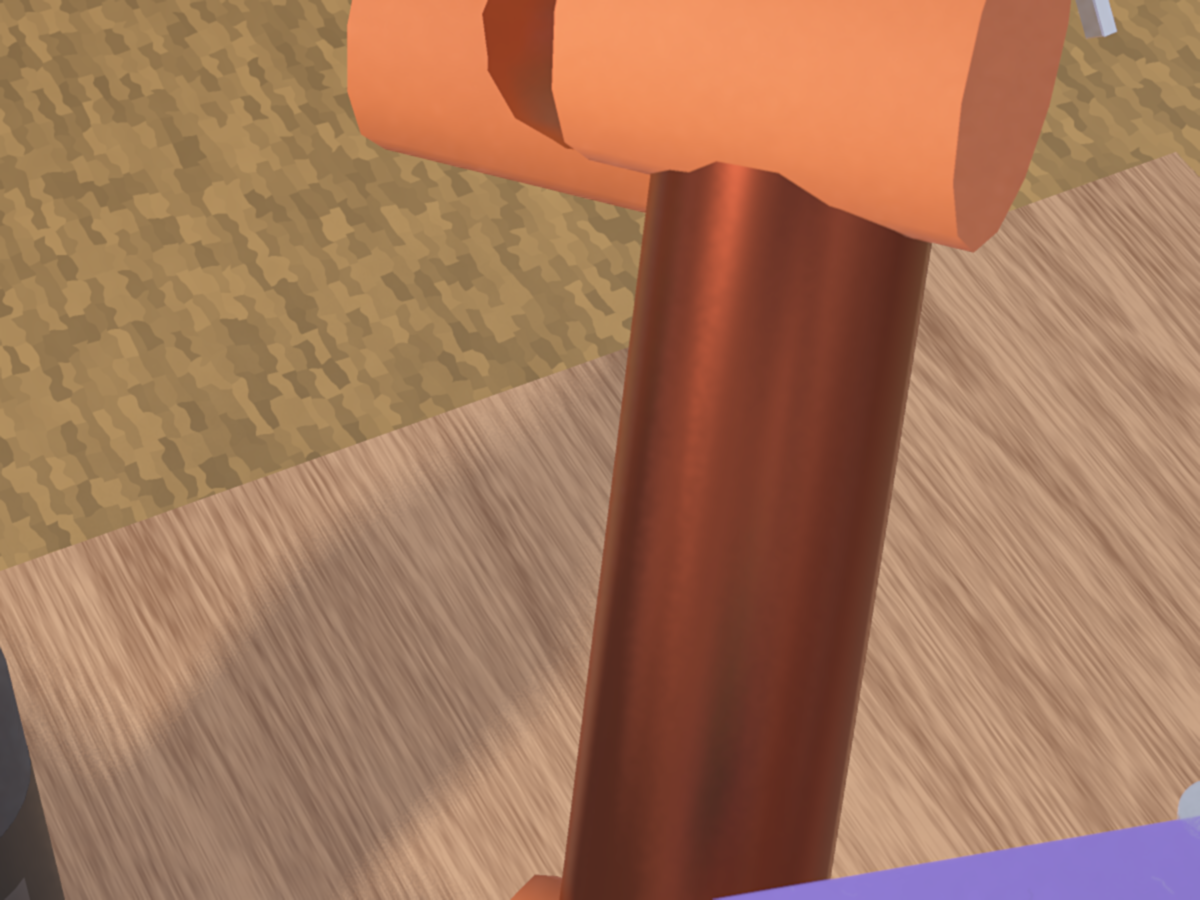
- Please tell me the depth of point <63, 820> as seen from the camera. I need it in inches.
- Approximately 46.1 inches
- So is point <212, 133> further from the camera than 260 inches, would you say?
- No
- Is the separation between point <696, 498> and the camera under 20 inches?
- No
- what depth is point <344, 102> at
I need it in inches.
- Approximately 115.0 inches
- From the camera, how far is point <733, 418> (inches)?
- Approximately 31.0 inches
